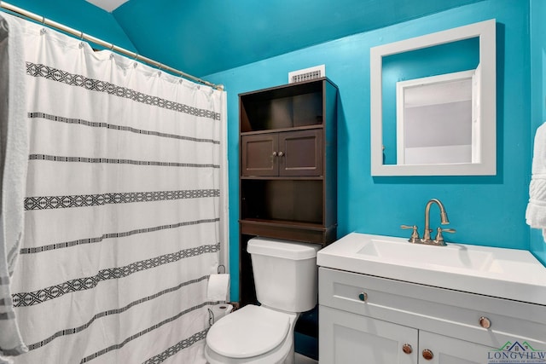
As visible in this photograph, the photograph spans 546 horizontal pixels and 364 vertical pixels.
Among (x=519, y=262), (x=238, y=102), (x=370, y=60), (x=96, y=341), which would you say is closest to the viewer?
(x=519, y=262)

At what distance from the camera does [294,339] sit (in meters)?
1.92

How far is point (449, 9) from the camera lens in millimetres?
1443

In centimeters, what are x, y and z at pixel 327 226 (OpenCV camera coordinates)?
(32, 26, 161)

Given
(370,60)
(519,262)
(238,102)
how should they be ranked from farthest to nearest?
(238,102)
(370,60)
(519,262)

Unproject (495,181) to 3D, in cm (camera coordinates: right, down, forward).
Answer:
(111, 0, 137)

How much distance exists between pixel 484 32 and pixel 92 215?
216 centimetres

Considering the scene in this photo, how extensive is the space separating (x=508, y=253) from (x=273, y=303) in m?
1.23

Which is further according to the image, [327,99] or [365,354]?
[327,99]

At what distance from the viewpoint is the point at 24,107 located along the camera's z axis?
24.3 inches

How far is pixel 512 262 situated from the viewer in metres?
1.15

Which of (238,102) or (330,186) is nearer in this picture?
(330,186)

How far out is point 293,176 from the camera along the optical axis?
5.54 feet

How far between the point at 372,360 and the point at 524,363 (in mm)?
537

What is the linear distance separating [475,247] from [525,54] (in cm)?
96

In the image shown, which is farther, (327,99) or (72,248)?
(327,99)

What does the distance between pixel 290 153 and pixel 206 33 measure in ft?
3.76

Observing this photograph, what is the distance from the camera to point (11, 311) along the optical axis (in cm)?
58

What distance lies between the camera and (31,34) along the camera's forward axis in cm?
120

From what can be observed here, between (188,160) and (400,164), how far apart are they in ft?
4.46

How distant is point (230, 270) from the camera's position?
224 cm

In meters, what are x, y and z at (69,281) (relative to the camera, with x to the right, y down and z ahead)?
(-0.96, 0.47, 1.29)

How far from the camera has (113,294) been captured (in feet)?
4.79
